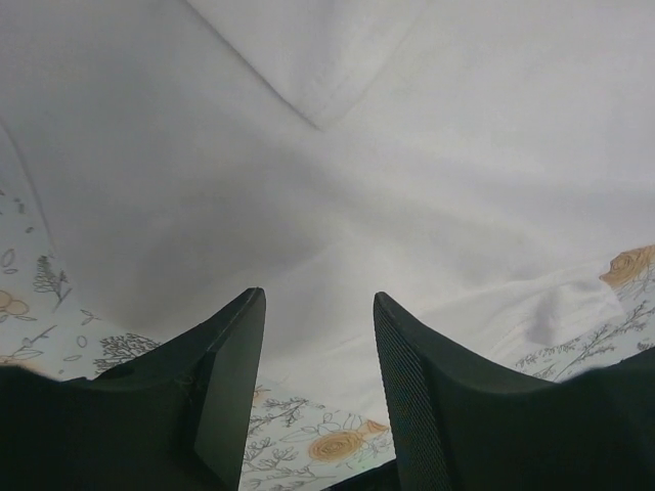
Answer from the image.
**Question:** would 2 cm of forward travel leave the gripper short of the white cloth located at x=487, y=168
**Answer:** yes

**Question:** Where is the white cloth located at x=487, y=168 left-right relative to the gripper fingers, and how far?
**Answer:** 0.072 m to the right

